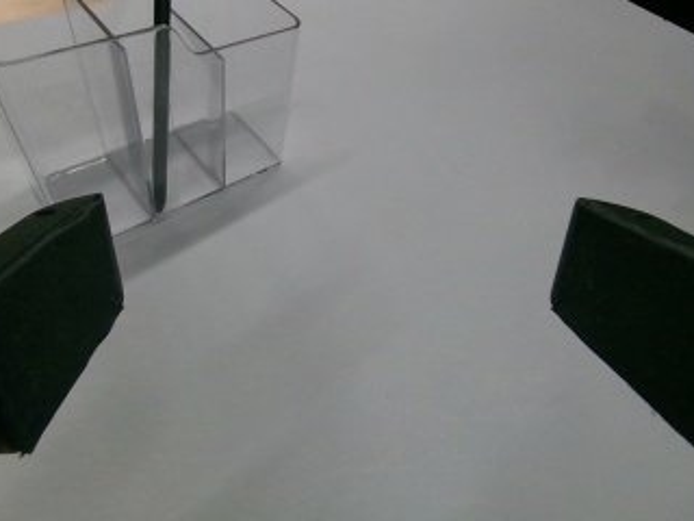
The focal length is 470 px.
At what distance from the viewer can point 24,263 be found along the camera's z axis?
6.2 cm

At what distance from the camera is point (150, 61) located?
0.170 metres

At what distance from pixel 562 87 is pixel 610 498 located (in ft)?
1.016

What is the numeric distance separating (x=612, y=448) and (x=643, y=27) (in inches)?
17.83

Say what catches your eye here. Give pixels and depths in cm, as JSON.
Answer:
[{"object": "pen", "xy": [159, 120], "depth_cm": 19.2}, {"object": "organiser", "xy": [209, 98], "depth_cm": 20.2}]

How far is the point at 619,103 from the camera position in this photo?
1.286ft

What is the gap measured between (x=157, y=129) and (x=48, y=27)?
62 mm

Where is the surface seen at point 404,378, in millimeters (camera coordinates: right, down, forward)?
(25, 53, 213)

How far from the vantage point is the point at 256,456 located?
18.1 cm

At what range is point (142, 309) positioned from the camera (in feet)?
0.680

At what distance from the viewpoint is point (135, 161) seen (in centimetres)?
20.0

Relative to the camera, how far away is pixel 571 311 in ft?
0.303

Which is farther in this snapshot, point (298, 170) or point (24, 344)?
point (298, 170)

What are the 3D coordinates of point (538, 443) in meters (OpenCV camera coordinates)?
(0.081, 0.078, 0.207)

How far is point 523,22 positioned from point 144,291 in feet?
1.384

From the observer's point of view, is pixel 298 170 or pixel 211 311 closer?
pixel 211 311

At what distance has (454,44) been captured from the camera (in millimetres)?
403

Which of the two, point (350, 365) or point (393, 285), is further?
point (393, 285)
